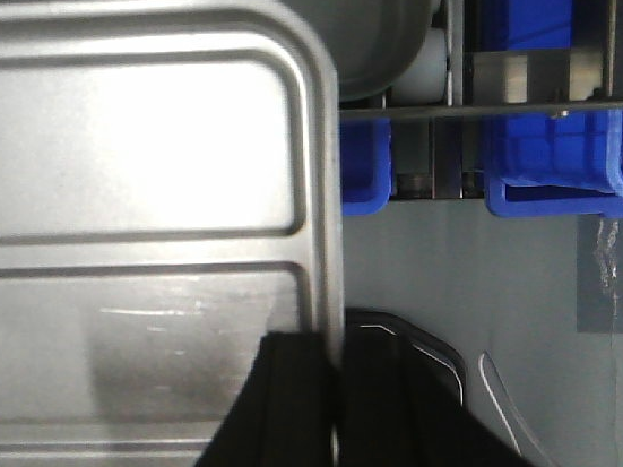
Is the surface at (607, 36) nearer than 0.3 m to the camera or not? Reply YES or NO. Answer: YES
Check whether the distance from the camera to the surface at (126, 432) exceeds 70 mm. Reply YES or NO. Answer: YES
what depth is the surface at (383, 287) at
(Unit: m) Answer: 1.003 m from the camera.
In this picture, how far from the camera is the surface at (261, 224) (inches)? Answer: Looks like 5.1 in.
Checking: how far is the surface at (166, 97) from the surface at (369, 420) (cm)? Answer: Somewhere around 8.2 cm.
